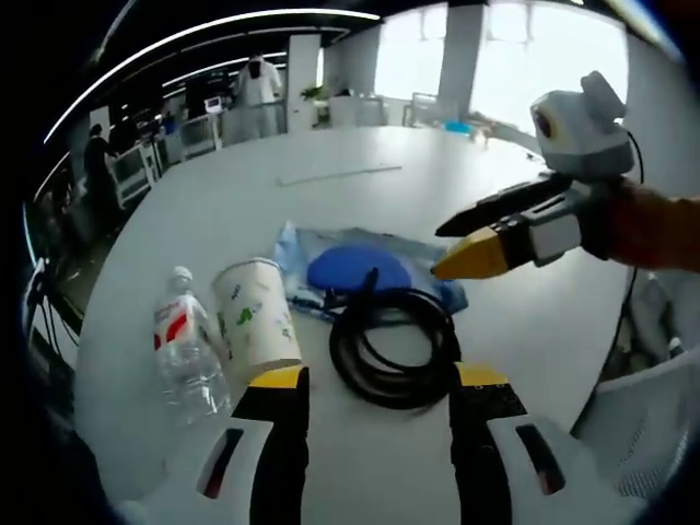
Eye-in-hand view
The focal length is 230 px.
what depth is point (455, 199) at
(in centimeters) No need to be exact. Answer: 43
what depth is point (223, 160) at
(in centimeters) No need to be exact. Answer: 59
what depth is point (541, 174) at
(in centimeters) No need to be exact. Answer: 15
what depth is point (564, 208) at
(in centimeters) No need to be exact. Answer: 10
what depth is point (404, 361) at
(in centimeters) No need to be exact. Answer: 19
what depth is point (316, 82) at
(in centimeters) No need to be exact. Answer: 398
